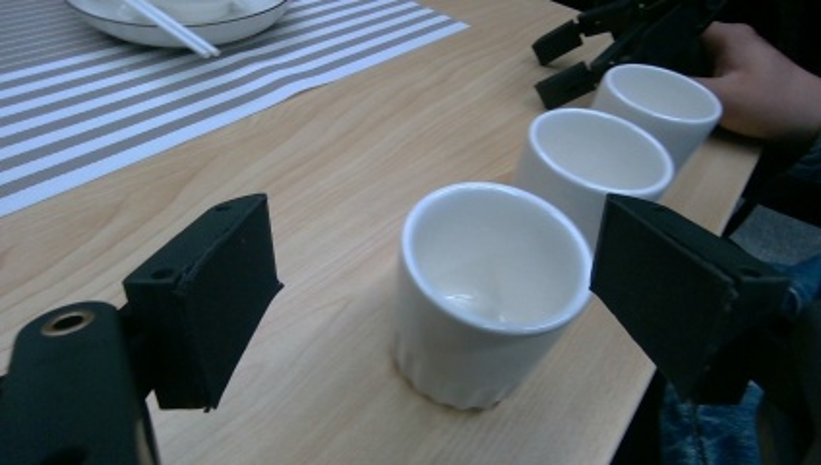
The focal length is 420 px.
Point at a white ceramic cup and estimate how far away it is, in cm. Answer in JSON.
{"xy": [494, 264], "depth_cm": 18.0}
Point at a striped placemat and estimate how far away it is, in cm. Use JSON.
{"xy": [107, 99], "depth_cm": 28.9}
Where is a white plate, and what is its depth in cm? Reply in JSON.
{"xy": [252, 18], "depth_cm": 32.8}
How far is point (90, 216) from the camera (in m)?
0.218
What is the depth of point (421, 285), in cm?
12.5
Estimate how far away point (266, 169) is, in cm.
25.7
